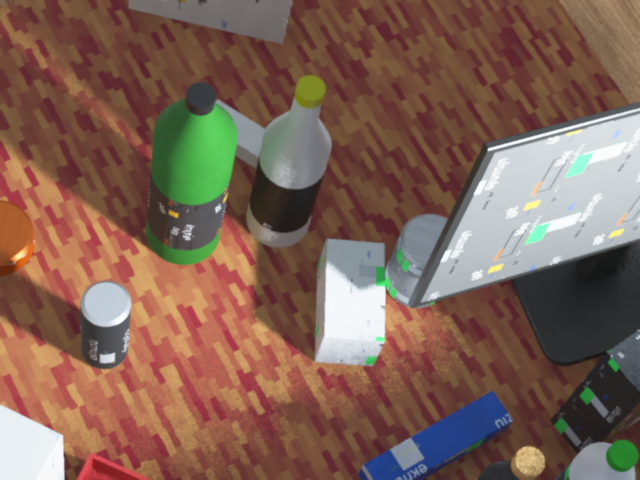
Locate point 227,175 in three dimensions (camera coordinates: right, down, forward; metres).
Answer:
(-0.099, -0.069, 1.618)

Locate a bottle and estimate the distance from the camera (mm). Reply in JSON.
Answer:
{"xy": [190, 176], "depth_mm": 1577}

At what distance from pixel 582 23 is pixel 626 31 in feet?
0.291

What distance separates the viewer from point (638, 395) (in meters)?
1.550

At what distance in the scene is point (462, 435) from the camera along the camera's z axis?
5.530 feet

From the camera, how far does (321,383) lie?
5.679 ft

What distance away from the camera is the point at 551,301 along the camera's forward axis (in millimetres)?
1808

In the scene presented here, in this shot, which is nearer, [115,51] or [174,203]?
[174,203]

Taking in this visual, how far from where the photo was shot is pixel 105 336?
161.0 centimetres

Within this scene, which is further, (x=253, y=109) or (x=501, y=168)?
(x=253, y=109)

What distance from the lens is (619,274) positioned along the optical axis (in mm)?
1837

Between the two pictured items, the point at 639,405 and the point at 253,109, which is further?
the point at 253,109

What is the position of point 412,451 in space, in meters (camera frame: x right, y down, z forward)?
(0.102, 0.234, 1.669)

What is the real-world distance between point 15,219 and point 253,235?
0.280m

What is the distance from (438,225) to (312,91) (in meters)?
0.261

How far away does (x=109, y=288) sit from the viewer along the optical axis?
160.0 centimetres

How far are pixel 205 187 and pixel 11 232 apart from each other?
263mm

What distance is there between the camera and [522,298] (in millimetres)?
1804
